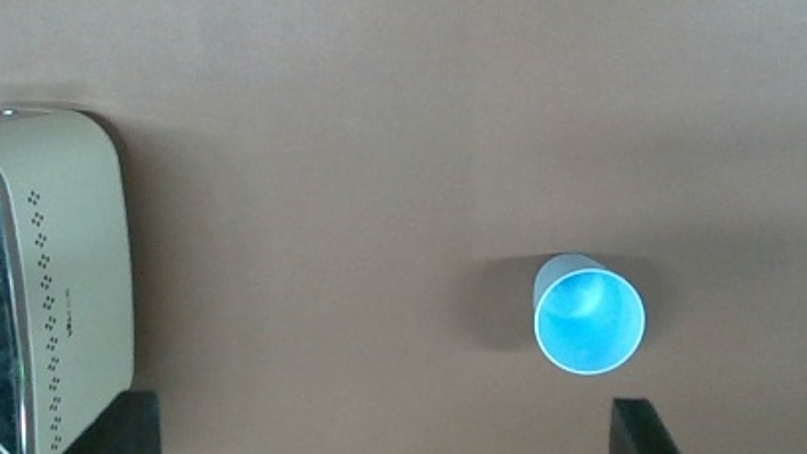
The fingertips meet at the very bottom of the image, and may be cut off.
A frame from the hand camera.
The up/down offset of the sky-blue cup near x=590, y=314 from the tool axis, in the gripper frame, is 10.1 cm down.
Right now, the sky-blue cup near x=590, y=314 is 44.9 cm from the gripper tips.
